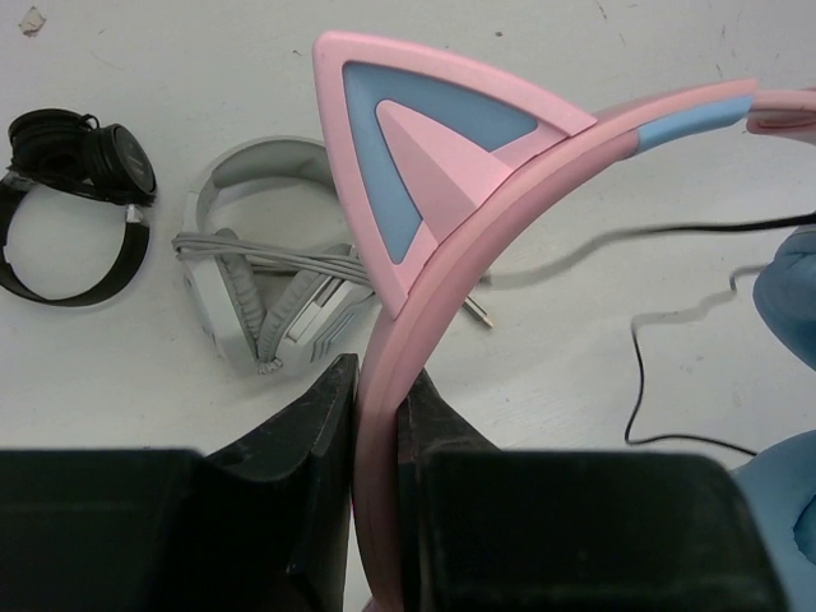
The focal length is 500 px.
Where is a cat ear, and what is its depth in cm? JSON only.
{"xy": [429, 128], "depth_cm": 9.5}
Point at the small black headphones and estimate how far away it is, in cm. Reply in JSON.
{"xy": [64, 152], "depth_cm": 42.3}
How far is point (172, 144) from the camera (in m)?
0.487
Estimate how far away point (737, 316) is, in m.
0.481
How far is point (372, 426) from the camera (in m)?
0.108
